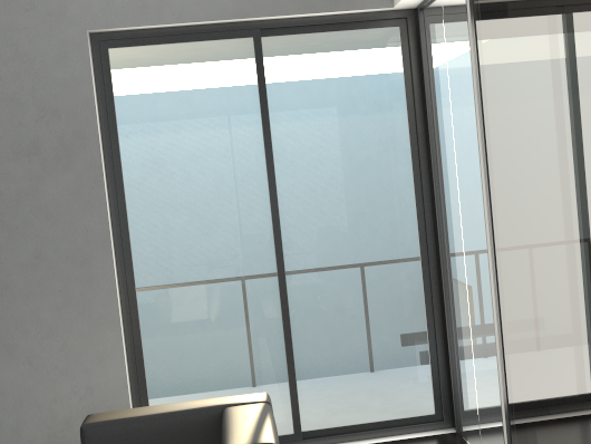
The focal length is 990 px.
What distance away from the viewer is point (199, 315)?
20.4 ft

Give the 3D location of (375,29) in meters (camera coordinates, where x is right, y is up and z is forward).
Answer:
(0.50, 1.21, 6.23)

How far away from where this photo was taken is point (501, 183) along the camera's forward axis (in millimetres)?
4645

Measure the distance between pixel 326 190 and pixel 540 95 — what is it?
8.07ft

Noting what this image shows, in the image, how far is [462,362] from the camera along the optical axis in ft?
19.4

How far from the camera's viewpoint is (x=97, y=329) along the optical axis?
19.9 ft

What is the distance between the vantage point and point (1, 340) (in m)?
6.03

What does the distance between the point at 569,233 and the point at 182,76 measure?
10.2ft

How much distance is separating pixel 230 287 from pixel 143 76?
1396mm

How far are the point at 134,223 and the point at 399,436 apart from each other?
7.05 ft

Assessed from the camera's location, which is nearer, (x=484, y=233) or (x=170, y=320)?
(x=484, y=233)

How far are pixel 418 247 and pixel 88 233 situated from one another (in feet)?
6.72

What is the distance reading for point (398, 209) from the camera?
6.29 meters

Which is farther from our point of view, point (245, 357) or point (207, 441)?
point (245, 357)

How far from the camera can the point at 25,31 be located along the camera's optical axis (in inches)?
235

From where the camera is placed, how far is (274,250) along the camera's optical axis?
20.4ft

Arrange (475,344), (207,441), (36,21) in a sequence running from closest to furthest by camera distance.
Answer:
(207,441) < (475,344) < (36,21)

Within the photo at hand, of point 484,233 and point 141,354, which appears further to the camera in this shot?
point 141,354

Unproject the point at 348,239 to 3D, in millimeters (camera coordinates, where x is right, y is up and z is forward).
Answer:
(338, -110, 6279)

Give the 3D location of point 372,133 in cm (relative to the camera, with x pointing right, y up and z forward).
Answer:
(49, 56, 626)

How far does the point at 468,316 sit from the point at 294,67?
1.90 meters

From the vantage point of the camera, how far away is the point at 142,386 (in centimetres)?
620

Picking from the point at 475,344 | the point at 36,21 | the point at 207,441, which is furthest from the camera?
the point at 36,21
